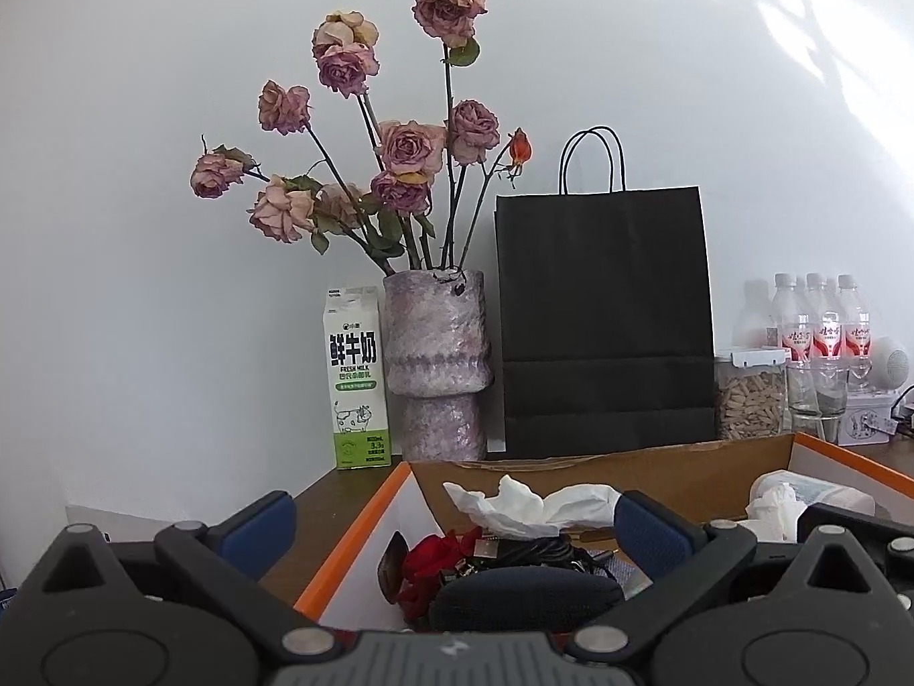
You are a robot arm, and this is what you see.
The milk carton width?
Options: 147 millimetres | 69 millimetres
69 millimetres
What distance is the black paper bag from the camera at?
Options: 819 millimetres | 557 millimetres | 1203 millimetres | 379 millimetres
557 millimetres
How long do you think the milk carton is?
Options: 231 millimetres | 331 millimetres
231 millimetres
